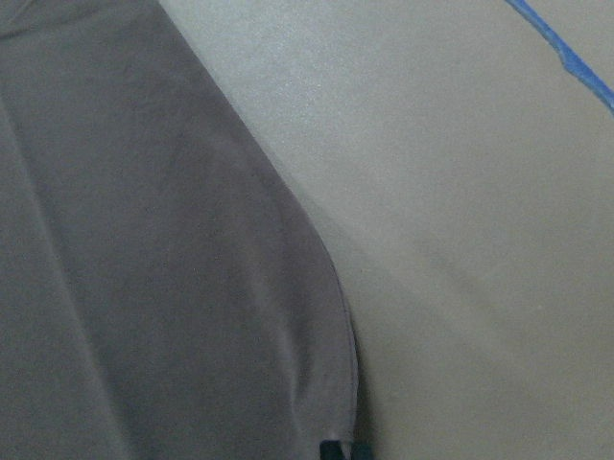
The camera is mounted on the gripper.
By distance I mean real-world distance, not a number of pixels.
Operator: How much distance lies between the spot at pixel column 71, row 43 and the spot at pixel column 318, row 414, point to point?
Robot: ~255 mm
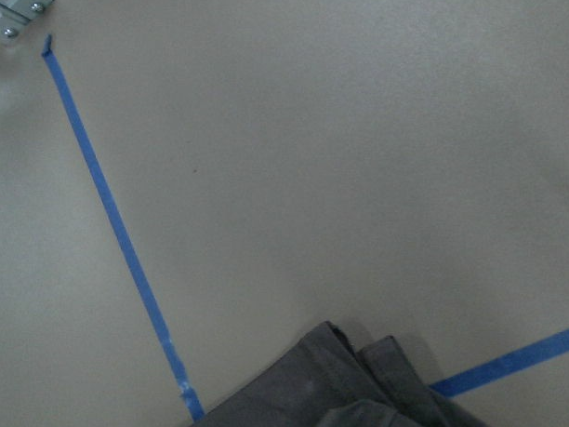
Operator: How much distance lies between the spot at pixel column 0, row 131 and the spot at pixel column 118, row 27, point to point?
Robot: ~140 mm
